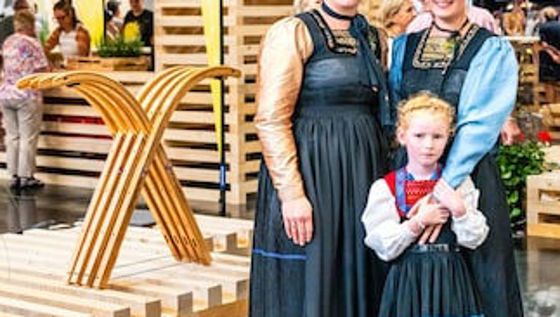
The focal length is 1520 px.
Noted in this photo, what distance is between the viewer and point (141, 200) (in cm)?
950

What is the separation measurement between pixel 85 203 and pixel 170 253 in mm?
5257

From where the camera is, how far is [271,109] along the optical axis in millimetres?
4556

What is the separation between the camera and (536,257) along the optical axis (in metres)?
8.76

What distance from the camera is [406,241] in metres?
4.37

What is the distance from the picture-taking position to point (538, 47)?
53.0 feet

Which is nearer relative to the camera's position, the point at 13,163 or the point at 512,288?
the point at 512,288

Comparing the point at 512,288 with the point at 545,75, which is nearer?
the point at 512,288

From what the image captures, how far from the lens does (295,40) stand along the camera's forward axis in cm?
459

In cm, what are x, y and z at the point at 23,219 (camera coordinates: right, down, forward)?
(-182, 43, 1094)

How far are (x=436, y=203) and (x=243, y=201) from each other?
722 cm

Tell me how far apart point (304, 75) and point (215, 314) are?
1.48 m

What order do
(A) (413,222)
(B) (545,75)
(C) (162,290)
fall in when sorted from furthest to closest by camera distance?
(B) (545,75), (C) (162,290), (A) (413,222)

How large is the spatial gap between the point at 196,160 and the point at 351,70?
23.7 ft

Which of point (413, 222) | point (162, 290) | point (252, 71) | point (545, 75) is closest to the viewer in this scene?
point (413, 222)

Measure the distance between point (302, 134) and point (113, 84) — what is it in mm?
1434

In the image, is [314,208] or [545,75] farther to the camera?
[545,75]

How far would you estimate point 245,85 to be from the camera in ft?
38.0

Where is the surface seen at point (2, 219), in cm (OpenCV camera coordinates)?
(-198, 44, 1102)

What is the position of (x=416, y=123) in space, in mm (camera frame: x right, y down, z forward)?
(395, -100, 4384)

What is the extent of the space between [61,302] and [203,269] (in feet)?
2.66

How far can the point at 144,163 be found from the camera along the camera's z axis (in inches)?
233

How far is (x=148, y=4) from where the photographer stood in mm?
25888
